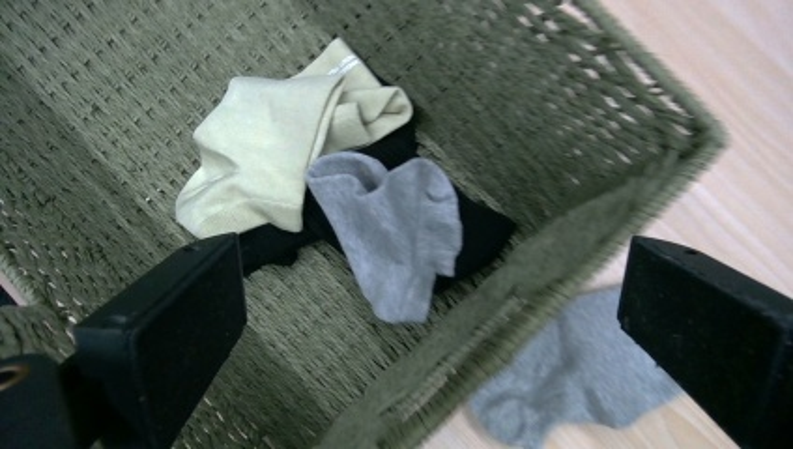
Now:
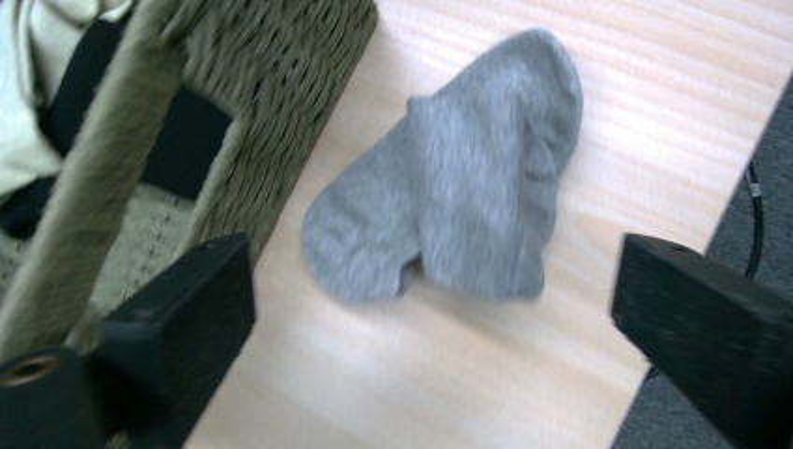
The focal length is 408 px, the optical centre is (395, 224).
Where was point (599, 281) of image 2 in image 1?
out of view
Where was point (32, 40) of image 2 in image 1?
[330, 128]
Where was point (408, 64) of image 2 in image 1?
hidden
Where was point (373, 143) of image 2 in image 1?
hidden
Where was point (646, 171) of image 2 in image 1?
hidden
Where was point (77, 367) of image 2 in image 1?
on the gripper
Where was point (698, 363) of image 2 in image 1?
on the gripper
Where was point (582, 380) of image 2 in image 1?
out of view
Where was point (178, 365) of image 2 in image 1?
on the gripper
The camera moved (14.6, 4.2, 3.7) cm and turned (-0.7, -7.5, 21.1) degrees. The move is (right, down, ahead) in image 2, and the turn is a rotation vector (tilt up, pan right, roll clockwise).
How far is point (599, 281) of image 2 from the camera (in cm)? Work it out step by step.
Same point in image 1: out of view, so can't triangulate
Estimated depth ≈ 19.4 cm
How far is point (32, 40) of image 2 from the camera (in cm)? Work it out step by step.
Same point in image 1: (330, 128)
Lens distortion: small
Without the rotation = (330, 128) rotated by (0.7, 7.5, -21.1) degrees = (352, 144)
Disparity in x = 352 - 32 = 320 px
Pixels from centre = 352 - 395 = -43 px
Depth = (focal length × move right - pixels from centre × move ahead) / disparity = (408 × 14.6 - (-43) × 3.7) / 320 = (5956.8 - (-159.1)) / 320 = 6115.9 / 320 = 19.1 cm
